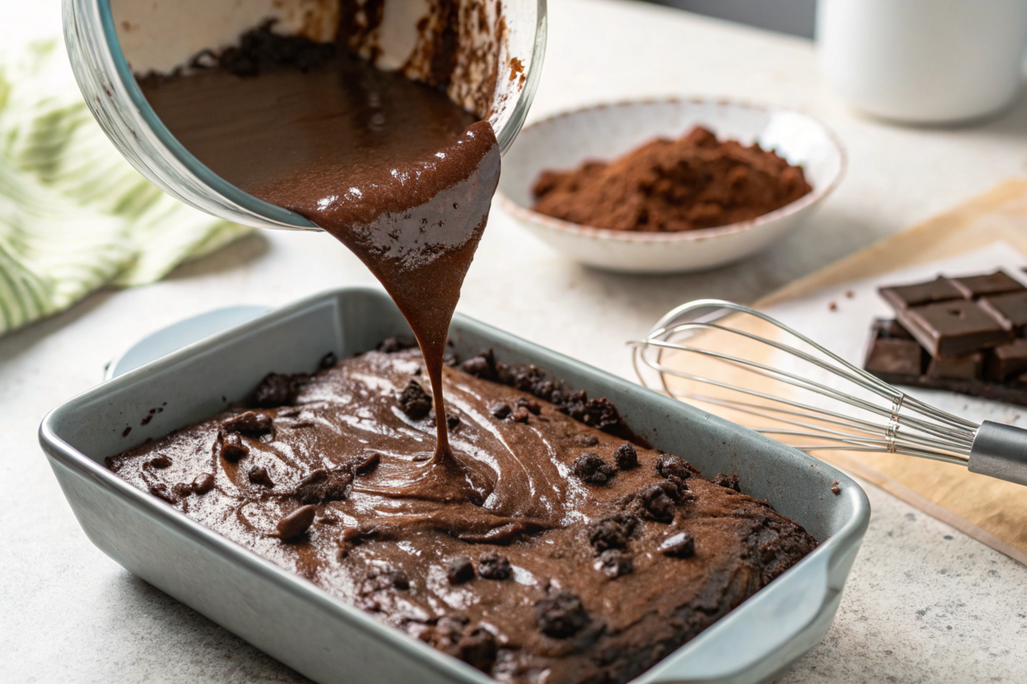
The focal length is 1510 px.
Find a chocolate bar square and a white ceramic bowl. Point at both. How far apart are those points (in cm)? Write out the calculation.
Chocolate bar square: pixel (953, 327), depth ≈ 58.8 cm
White ceramic bowl: pixel (640, 130), depth ≈ 75.9 cm
Gap across the image ≈ 14.8 cm
Depth gap = 75.9 − 58.8 = 17.1 cm
Total distance = √(gap across the image² + depth gap²) = √(14.8² + 17.1²) = 22.6 cm
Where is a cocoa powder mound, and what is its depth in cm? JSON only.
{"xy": [672, 186], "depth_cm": 67.4}
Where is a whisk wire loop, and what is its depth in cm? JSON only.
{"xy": [792, 386], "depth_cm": 58.4}
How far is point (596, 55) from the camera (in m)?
0.937
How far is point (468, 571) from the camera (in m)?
0.462
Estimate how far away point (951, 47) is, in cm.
74.9
